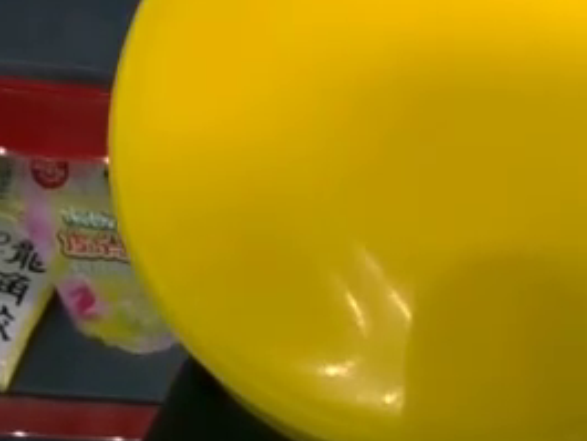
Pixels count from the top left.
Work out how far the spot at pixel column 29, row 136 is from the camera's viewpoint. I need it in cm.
38.5cm.

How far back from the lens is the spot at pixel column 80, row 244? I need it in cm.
66.3cm.

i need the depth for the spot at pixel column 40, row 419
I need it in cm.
72.8cm.

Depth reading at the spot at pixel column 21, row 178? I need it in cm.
64.9cm.

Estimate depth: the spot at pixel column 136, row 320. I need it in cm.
70.5cm.

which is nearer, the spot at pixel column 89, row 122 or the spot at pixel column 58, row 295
The spot at pixel column 89, row 122.

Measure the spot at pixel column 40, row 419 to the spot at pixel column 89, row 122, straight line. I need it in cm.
44.6cm.

